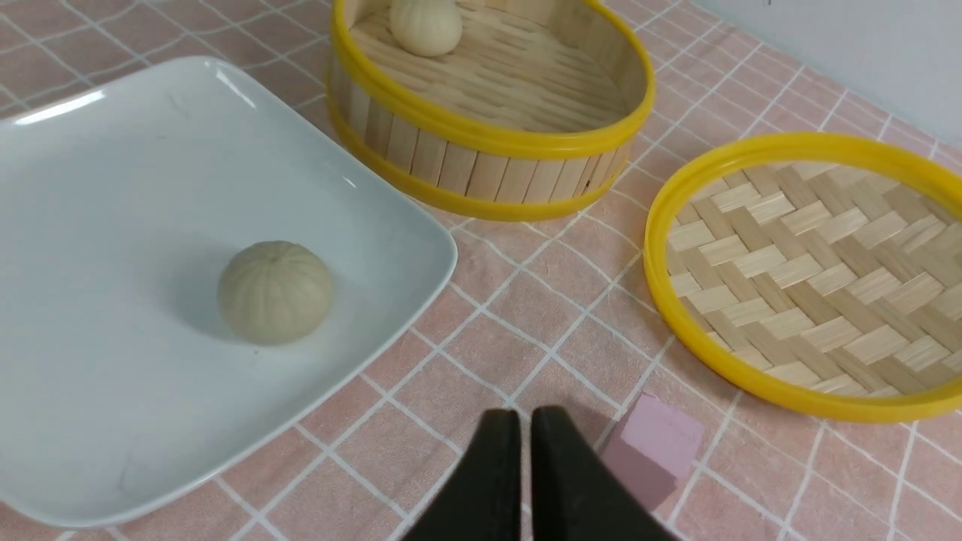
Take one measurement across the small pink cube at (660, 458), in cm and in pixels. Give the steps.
Real span: about 3.7 cm
Opposite edges: (614, 430), (688, 475)
Span in pixels = sqrt((688 - 614)^2 + (475 - 430)^2) = 87 px
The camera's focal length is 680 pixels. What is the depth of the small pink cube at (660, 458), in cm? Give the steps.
Distance from the camera = focal length * real span / span in pixels = 680 * 3.7 / 87 = 28.9 cm
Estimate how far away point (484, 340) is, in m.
0.37
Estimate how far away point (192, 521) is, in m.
0.28
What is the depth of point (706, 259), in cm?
44.9
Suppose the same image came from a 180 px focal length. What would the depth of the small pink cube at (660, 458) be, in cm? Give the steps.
Distance from the camera = focal length * real span / span in pixels = 180 * 3.7 / 87 = 7.7 cm
